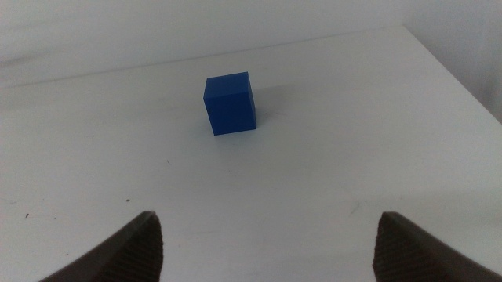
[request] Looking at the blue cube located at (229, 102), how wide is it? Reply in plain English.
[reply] Somewhere near 5.3 centimeters.
